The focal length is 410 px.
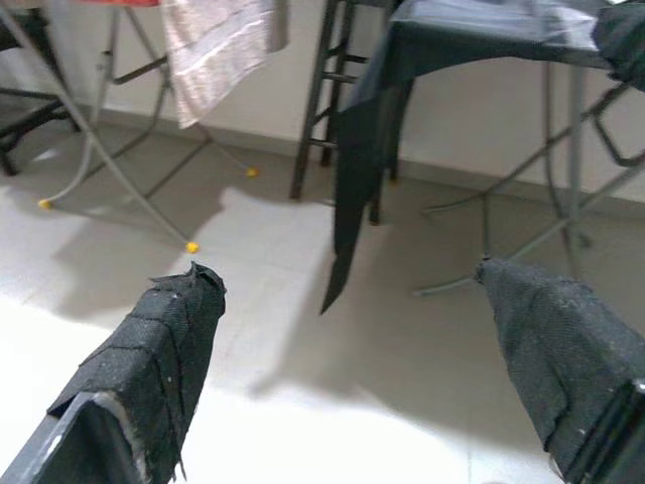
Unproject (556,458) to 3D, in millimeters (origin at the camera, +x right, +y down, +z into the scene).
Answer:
(38, 36, 68)

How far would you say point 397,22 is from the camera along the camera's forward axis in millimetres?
564

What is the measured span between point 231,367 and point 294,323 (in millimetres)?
195

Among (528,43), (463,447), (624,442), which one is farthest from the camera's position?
(463,447)

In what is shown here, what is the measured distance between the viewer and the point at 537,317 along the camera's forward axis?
0.078m

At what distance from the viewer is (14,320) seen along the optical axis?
101.9 centimetres

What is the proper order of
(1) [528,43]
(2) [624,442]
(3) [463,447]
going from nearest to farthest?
(2) [624,442] → (1) [528,43] → (3) [463,447]

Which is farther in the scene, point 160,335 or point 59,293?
point 59,293

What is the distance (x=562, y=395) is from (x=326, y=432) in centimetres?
87.6

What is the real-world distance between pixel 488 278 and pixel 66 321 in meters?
1.167

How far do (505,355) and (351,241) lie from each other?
2.313 ft

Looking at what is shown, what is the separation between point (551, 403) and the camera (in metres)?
0.072

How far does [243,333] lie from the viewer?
3.400ft

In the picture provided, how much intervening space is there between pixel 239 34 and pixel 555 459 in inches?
38.99

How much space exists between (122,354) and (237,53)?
0.965 m

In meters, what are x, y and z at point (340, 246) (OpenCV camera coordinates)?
(0.024, 0.013, 0.769)

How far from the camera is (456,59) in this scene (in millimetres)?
586

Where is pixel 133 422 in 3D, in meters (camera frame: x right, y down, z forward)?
(-0.030, 0.028, 0.063)

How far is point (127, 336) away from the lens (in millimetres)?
66

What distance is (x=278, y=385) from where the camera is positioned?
935mm

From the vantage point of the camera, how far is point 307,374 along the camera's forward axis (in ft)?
3.146

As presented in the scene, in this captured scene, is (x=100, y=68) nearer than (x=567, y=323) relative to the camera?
No

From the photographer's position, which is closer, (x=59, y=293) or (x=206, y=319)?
(x=206, y=319)
